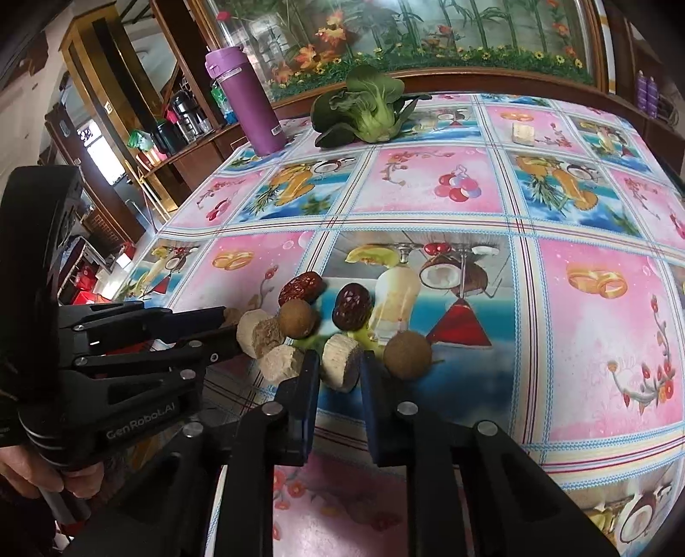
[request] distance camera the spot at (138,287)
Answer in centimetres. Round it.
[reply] 26 cm
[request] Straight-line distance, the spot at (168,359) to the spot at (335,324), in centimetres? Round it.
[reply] 9 cm
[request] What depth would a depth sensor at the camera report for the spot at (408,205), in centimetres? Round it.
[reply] 20 cm
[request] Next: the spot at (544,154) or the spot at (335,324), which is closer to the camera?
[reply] the spot at (335,324)
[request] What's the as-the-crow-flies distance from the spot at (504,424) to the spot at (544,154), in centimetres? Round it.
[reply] 28 cm
